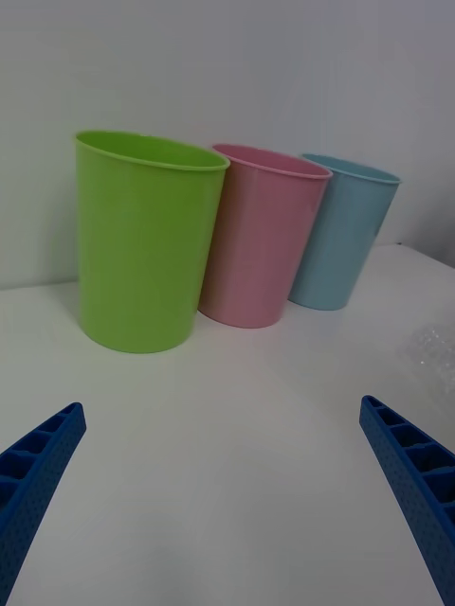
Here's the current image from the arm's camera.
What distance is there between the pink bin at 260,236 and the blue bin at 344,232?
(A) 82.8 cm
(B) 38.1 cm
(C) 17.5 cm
C
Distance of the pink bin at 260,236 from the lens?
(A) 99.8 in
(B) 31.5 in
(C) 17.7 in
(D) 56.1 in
C
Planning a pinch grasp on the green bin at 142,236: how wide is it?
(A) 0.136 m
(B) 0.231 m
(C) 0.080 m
A
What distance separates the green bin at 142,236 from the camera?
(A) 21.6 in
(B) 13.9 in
B
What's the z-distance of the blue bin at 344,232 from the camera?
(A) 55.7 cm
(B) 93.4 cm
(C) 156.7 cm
A
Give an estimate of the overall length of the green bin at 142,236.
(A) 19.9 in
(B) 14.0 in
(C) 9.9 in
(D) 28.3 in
C
